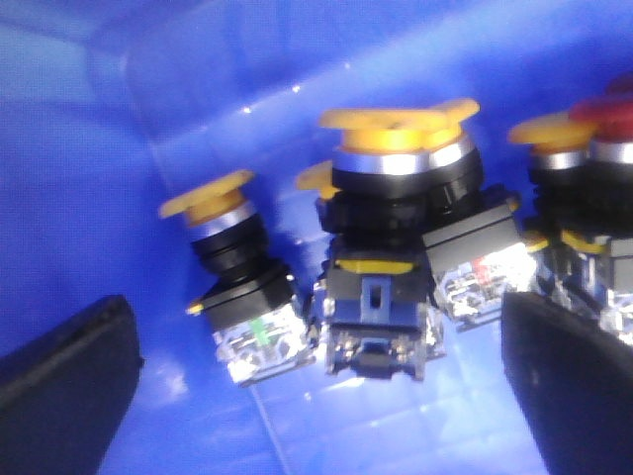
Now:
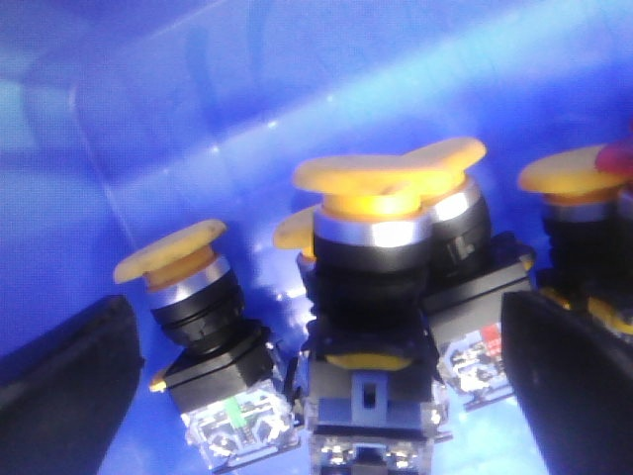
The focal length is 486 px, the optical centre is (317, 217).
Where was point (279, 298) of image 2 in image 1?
[297, 242]
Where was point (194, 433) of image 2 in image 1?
[225, 350]
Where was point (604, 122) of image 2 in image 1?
[584, 90]
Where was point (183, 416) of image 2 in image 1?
[216, 334]
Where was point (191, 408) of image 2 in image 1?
[223, 327]
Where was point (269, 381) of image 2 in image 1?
[289, 306]
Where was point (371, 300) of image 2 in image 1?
[379, 218]
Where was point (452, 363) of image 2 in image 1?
[446, 291]
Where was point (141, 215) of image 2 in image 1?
[180, 167]
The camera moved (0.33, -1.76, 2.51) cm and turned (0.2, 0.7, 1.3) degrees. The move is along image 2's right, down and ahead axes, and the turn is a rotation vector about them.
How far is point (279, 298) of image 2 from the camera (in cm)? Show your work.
In image 1: (297, 242)
Lens distortion: small
With the camera's turn undone = (297, 242) rotated by (-0.2, -0.7, -1.3) degrees = (292, 244)
Shift in y = 244 − 298 = -54 px
Pixels from centre = 244 − 217 = 27 px
Depth = (focal length × move down − pixels from centre × move ahead) / shift = (486 × (-1.76) − 27 × 2.51) / (-54) = (-855.36 − 67.77) / (-54) = -923.13 / (-54) = 17.1 cm
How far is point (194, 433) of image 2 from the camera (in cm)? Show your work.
In image 1: (225, 350)
Lens distortion: small
With the camera's turn undone = (225, 350) rotated by (-0.2, -0.7, -1.3) degrees = (222, 354)
Shift in y = 354 − 433 = -79 px
Pixels from centre = 354 − 217 = 137 px
Depth = (focal length × move down − pixels from centre × move ahead) / shift = (486 × (-1.76) − 137 × 2.51) / (-79) = (-855.36 − 343.87) / (-79) = -1199.23 / (-79) = 15.2 cm
